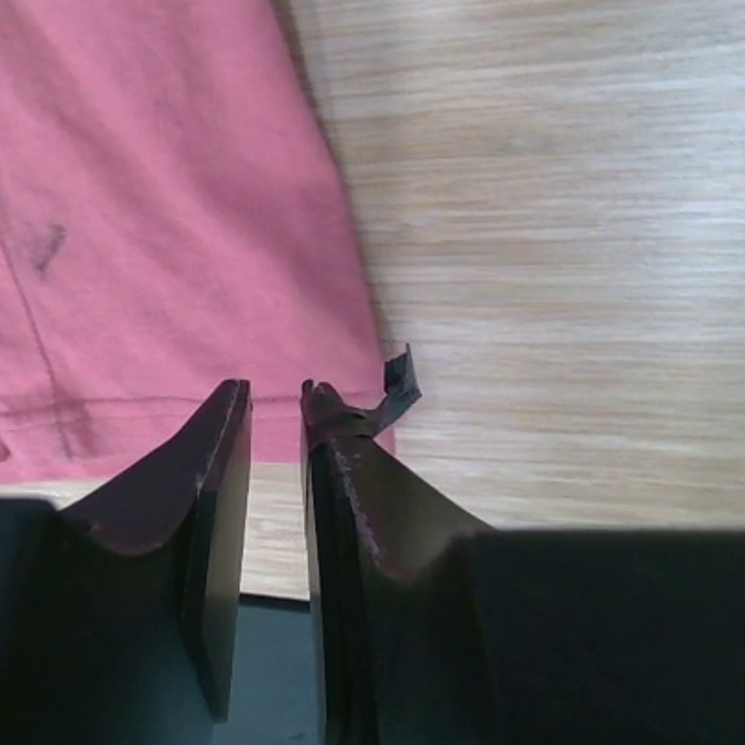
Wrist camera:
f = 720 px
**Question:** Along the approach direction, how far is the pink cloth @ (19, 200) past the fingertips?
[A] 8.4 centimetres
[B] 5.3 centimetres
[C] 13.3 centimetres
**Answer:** A

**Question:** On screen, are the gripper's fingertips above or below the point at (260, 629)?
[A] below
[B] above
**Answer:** B

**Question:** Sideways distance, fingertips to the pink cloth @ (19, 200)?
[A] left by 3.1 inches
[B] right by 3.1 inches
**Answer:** A

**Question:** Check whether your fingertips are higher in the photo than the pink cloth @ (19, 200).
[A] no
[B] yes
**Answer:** A

